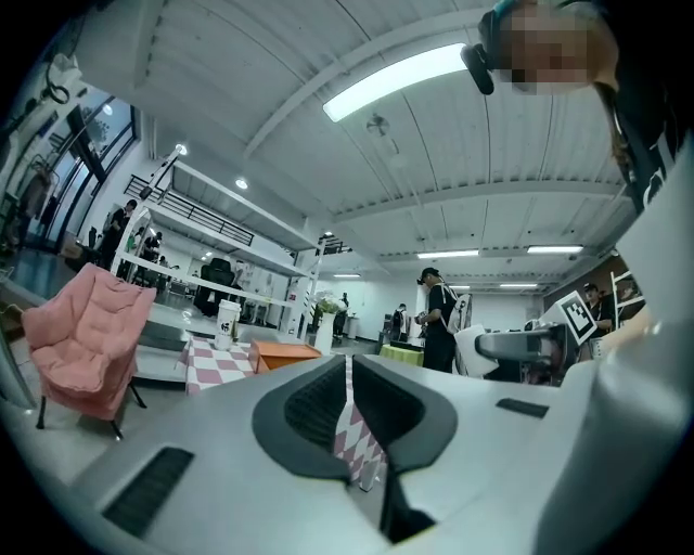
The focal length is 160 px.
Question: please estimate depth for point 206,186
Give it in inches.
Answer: 45.0 in from the camera.

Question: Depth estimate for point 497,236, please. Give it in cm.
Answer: 258.7 cm from the camera.

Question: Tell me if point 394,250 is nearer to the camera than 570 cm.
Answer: yes

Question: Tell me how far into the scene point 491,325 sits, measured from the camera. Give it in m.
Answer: Maybe 4.409 m.

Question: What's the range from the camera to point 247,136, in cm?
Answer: Approximately 152.6 cm.

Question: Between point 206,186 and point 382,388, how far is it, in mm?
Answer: approx 1930 mm

